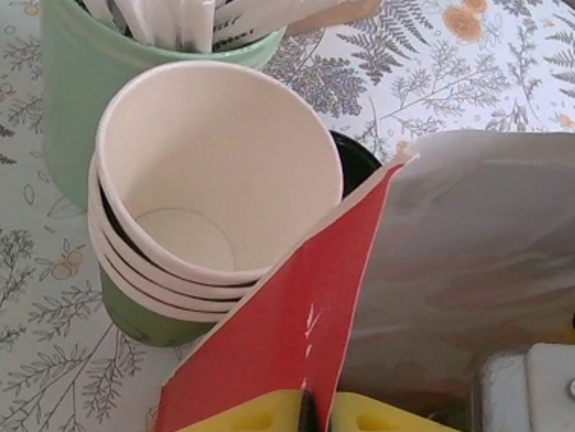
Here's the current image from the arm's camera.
range to the spot at x=171, y=72 ... 21.8cm
range to the spot at x=391, y=88 ... 47.6cm
range to the spot at x=250, y=277 ... 19.8cm
